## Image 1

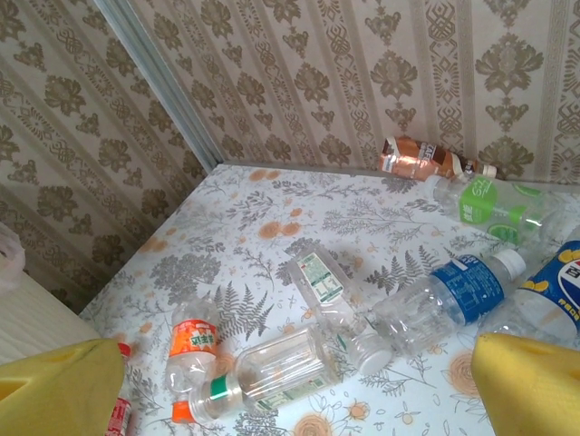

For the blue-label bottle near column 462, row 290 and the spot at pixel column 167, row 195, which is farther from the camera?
Comparing the spot at pixel column 167, row 195 and the blue-label bottle near column 462, row 290, the more distant object is the spot at pixel column 167, row 195.
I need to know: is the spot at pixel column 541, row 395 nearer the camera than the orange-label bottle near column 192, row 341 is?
Yes.
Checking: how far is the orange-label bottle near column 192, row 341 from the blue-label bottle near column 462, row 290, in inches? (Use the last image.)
The blue-label bottle near column 462, row 290 lies at a distance from the orange-label bottle near column 192, row 341 of about 12.4 in.
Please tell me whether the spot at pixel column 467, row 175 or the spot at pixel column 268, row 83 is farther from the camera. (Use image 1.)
Of the spot at pixel column 467, row 175 and the spot at pixel column 268, row 83, the one with the larger depth is the spot at pixel column 268, row 83.
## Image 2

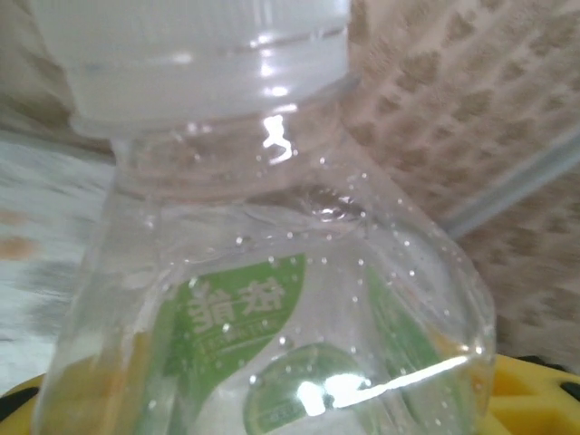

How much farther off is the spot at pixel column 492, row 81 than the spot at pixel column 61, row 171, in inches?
Taking the spot at pixel column 61, row 171 as the reference, the spot at pixel column 492, row 81 is farther away by 4.3 in.
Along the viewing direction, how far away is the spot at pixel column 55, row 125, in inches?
In camera coordinates, the spot at pixel column 55, row 125 has a depth of 18.2 in.
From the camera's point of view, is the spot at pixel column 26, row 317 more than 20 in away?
No.
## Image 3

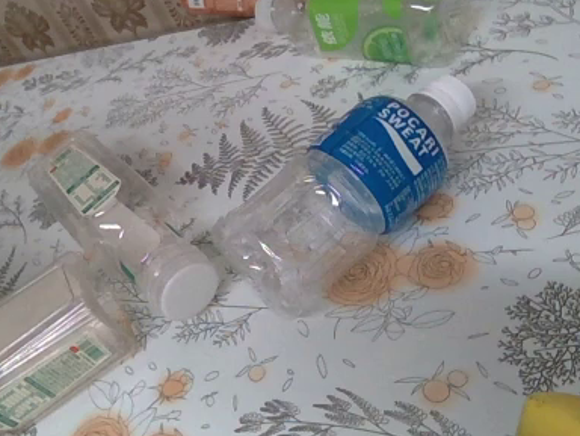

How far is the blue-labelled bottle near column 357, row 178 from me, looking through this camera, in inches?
The range from the camera to the blue-labelled bottle near column 357, row 178 is 11.7 in.
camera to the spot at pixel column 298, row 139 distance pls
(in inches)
The camera is separated from the spot at pixel column 298, row 139 by 16.3 in.
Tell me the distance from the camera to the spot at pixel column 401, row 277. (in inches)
Looking through the camera, the spot at pixel column 401, row 277 is about 12.6 in away.
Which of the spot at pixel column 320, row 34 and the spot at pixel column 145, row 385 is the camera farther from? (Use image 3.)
Out of the spot at pixel column 320, row 34 and the spot at pixel column 145, row 385, the one further from the camera is the spot at pixel column 320, row 34.
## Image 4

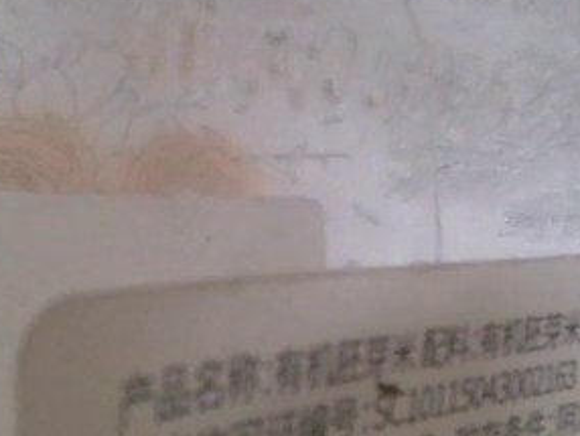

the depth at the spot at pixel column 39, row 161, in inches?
The distance from the camera to the spot at pixel column 39, row 161 comes out to 7.7 in.
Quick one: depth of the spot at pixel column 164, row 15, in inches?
From the viewpoint of this photo, the spot at pixel column 164, row 15 is 8.2 in away.
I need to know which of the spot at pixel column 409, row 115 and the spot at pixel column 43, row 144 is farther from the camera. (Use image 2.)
Between the spot at pixel column 409, row 115 and the spot at pixel column 43, row 144, the object deeper in the scene is the spot at pixel column 409, row 115.
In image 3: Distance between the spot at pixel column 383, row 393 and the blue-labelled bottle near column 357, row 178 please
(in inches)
The distance from the spot at pixel column 383, row 393 to the blue-labelled bottle near column 357, row 178 is 4.0 in.
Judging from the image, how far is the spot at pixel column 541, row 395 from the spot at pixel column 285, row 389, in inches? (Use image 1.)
The estimated distance from the spot at pixel column 285, row 389 to the spot at pixel column 541, row 395 is 12.9 in.
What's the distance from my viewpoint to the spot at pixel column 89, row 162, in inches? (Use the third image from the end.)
The photo places the spot at pixel column 89, row 162 at a depth of 17.9 in.
